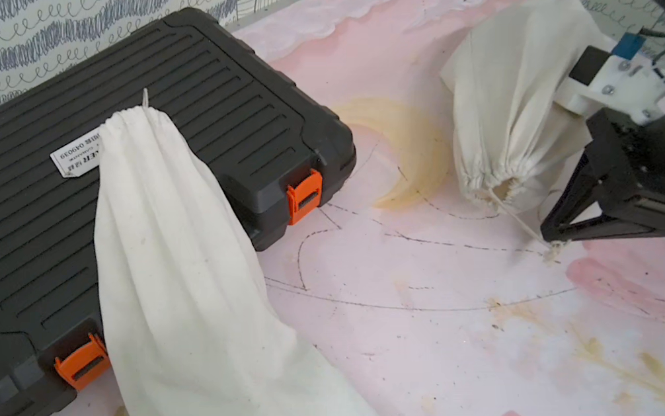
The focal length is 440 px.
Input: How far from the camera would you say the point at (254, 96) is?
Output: Close to 16.8 inches.
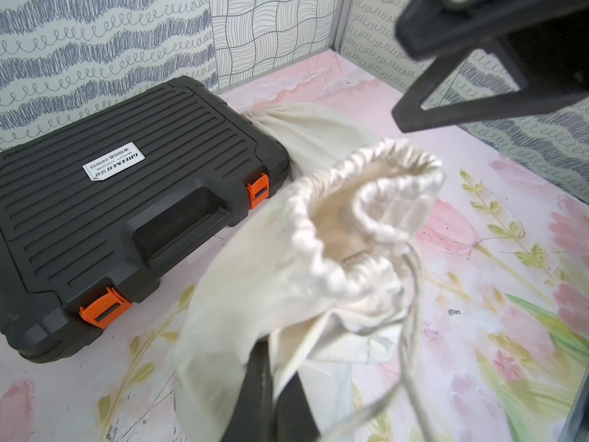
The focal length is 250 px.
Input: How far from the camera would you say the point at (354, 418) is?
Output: Close to 10.6 inches.
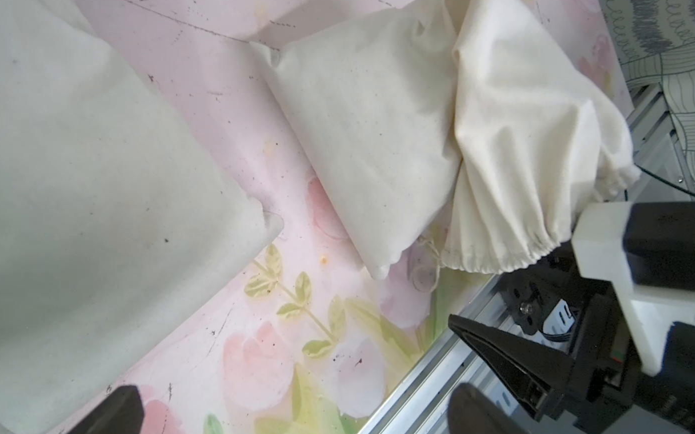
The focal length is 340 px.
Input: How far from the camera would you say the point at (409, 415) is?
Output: Close to 13.0 inches.
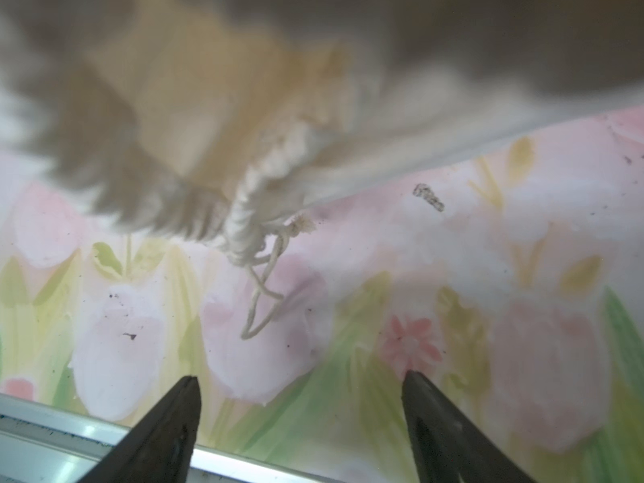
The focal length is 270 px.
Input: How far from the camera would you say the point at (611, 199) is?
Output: Close to 5.4 inches.
